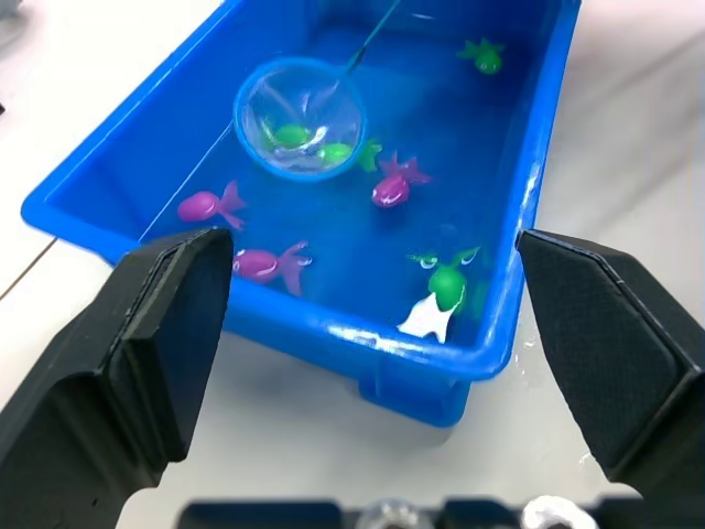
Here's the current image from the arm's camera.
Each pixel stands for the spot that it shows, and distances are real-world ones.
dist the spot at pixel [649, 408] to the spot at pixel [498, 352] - 0.076m
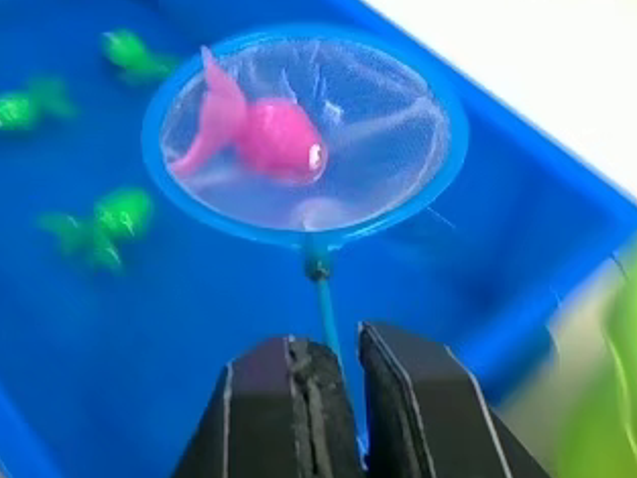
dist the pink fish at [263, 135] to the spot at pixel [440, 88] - 0.043m
